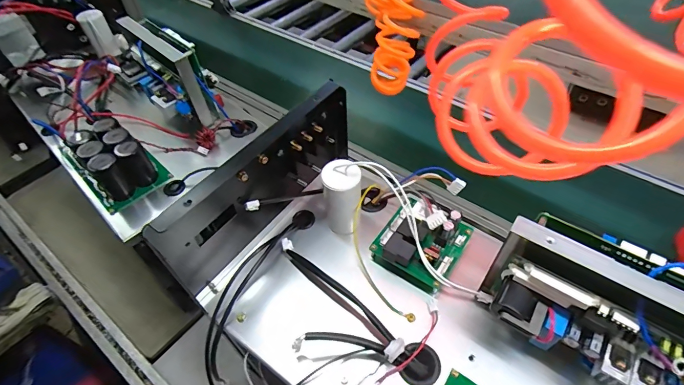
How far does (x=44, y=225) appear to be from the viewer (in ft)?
2.689

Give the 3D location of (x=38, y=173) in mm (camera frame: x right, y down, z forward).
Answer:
(-742, -47, 929)

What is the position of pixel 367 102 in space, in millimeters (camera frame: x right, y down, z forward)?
(111, -384, 1627)

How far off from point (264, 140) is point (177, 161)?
0.290m

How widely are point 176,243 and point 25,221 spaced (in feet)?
2.230

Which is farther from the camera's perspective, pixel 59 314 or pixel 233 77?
pixel 233 77

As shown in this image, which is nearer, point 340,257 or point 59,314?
point 340,257

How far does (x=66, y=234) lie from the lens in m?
0.813

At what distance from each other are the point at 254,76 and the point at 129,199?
104.3 cm

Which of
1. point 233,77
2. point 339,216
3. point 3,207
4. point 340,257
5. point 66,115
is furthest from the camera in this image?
point 233,77

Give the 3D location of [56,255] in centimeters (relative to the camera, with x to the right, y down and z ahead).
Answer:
(-60.9, 13.4, 81.2)

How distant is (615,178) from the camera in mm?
807

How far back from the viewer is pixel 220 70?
1.339 metres

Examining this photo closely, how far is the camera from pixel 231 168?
352 millimetres

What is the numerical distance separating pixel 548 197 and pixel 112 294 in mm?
970

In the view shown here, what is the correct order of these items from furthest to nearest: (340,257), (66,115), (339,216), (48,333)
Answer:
(48,333) → (66,115) → (340,257) → (339,216)

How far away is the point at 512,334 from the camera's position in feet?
1.322

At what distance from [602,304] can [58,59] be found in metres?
0.899

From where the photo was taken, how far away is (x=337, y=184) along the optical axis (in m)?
0.416

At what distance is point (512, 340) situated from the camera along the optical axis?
1.317ft

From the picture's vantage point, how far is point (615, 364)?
0.309 meters

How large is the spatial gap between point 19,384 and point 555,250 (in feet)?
3.298
